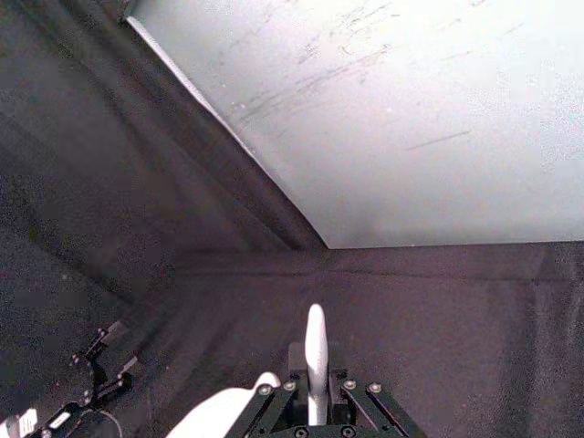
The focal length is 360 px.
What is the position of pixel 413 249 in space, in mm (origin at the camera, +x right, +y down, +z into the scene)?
(134, 33, 393)

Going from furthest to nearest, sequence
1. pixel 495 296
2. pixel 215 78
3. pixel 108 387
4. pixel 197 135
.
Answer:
pixel 197 135 → pixel 215 78 → pixel 108 387 → pixel 495 296

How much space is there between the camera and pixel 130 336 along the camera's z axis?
767 millimetres

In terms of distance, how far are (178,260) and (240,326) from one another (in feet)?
1.473

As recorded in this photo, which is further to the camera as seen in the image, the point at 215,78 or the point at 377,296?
the point at 215,78

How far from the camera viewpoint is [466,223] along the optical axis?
765 mm

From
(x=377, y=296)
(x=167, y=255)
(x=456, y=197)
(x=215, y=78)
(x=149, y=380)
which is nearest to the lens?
(x=377, y=296)

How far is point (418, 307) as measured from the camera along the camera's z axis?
344 millimetres

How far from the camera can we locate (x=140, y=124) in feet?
2.802

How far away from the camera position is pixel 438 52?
1.754ft

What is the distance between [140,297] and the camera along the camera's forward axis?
0.900 meters

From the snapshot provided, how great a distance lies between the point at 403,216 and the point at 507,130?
1.044 feet

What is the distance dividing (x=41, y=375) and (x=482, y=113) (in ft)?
3.423

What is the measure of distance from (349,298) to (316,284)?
0.216 ft

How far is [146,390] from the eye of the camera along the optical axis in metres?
0.562

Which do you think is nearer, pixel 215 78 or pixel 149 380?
pixel 149 380

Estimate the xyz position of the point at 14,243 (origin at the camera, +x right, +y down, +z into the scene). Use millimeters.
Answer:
(-594, 50, 762)

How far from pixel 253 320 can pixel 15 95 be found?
694mm

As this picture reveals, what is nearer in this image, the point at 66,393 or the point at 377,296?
the point at 377,296

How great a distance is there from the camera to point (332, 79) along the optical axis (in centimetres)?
66.2

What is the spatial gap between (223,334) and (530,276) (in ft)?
1.324

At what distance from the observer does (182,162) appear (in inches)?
35.84

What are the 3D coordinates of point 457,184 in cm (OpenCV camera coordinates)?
(32.5, -6.8, 70.0)
